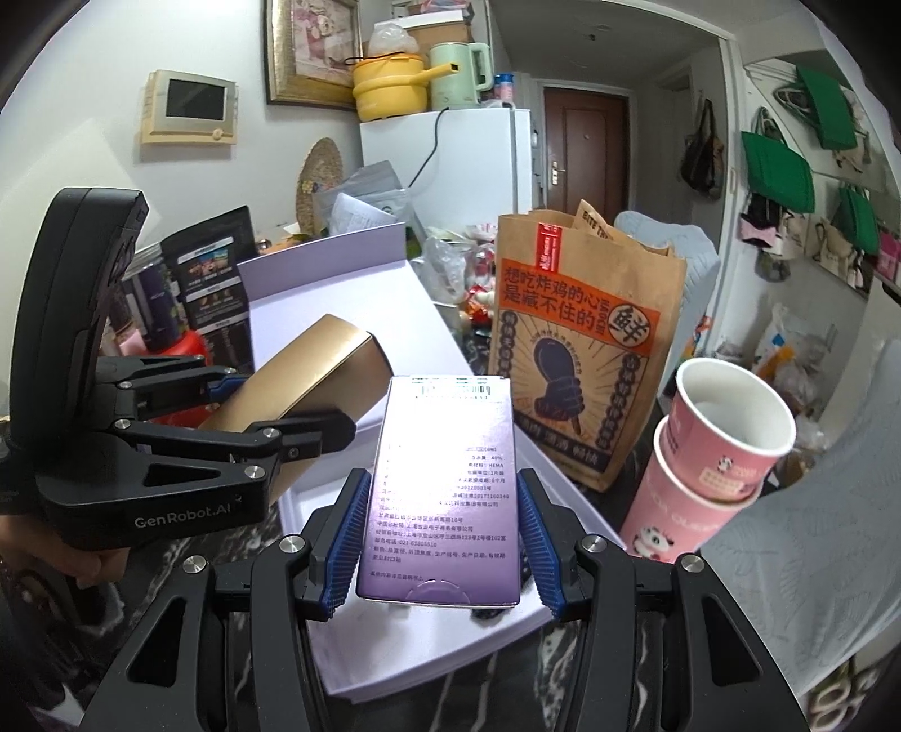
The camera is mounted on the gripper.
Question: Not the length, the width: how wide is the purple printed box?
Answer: About 4.8 cm.

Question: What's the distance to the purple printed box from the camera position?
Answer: About 10.1 cm.

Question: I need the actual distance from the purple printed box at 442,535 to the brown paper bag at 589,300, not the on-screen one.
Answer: About 20.5 cm.

